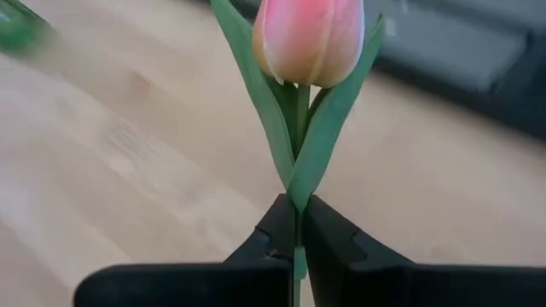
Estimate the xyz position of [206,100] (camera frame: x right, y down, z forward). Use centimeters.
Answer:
(-6.6, -5.4, 27.0)

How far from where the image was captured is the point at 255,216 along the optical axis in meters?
0.22

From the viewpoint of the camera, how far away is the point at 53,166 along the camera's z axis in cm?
26.4

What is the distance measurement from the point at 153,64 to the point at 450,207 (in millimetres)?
310

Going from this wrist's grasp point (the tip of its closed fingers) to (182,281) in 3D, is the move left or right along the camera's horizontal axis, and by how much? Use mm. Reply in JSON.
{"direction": "left", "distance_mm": 22}

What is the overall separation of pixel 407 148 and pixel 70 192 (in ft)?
0.99

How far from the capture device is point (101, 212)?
0.24 m

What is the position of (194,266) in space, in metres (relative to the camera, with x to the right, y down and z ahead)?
(-0.010, 0.014, 0.034)

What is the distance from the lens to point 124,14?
0.33 m

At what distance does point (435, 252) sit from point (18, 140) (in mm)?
399

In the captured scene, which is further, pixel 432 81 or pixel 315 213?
pixel 432 81

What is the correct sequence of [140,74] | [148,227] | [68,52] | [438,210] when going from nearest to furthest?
[438,210] < [148,227] < [140,74] < [68,52]

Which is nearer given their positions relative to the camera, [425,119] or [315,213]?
[315,213]

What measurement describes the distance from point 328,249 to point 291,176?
0.107 feet

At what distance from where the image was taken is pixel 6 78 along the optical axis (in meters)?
0.32

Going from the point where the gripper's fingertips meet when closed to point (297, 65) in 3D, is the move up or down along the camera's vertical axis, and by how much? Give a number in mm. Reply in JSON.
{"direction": "up", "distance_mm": 46}

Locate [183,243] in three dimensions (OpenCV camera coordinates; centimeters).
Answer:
(-7.3, 7.1, 22.2)

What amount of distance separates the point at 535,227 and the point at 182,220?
0.27 meters

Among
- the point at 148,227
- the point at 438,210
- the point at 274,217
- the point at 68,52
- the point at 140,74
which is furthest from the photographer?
the point at 68,52

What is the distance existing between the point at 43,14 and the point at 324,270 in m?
0.47

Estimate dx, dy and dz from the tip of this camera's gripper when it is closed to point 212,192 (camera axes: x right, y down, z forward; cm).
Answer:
(-6.3, 1.3, 12.6)

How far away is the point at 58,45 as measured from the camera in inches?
12.80

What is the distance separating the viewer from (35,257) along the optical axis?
0.23 metres

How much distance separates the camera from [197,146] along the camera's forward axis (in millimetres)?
253

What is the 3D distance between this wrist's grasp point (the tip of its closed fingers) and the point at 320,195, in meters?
0.12

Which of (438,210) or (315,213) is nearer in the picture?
(315,213)

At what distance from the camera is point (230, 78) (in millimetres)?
276
